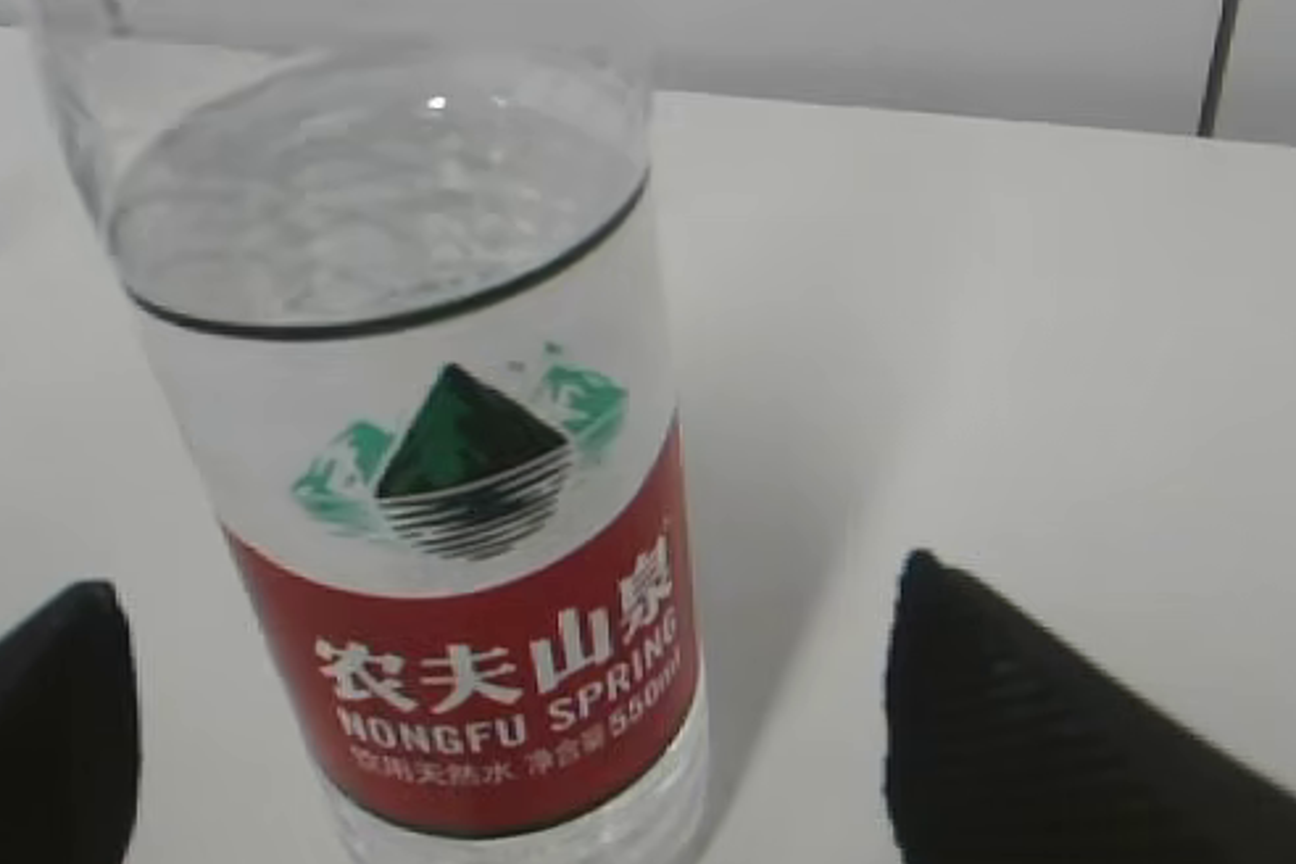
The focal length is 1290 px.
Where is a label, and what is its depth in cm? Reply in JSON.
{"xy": [449, 496], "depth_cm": 14.4}
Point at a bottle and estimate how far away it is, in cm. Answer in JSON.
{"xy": [478, 636], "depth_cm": 15.7}
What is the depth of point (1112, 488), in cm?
26.8
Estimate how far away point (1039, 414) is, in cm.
28.9
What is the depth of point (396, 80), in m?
0.126
